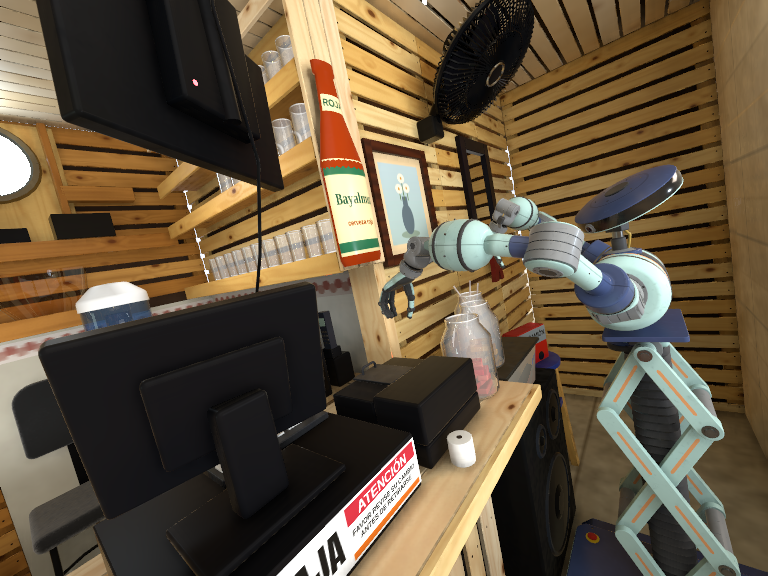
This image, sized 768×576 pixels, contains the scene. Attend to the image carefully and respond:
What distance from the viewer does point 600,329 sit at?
8.165 ft

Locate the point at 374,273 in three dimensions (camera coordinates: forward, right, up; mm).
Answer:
(1241, -37, 56)

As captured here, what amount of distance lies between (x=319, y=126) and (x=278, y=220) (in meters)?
0.700

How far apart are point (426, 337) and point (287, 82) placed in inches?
44.57

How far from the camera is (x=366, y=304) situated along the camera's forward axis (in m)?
1.303

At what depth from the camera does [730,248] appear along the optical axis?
196.9 cm

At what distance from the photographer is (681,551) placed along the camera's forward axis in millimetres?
986

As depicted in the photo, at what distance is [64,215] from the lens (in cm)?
165.6

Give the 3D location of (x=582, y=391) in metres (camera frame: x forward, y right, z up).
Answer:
(2.662, 1.650, -0.860)

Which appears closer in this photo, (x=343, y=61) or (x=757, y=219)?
(x=343, y=61)

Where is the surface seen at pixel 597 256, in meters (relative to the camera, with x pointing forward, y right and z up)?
(1.182, 0.788, 0.116)

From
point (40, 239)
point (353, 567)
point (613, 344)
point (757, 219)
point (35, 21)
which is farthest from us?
point (40, 239)

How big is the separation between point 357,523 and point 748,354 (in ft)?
8.231

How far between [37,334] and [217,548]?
180.6 centimetres

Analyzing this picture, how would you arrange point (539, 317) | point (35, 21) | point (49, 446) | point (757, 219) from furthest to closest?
point (539, 317), point (49, 446), point (757, 219), point (35, 21)

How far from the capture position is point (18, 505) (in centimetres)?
157.3

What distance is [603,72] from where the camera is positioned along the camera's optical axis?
216.5 centimetres

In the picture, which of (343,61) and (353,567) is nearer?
(353,567)

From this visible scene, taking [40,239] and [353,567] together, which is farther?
[40,239]

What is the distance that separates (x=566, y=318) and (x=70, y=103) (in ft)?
9.822

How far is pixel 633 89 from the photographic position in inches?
83.43

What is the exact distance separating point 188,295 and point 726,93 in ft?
10.665

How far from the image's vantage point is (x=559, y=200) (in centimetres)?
251.4
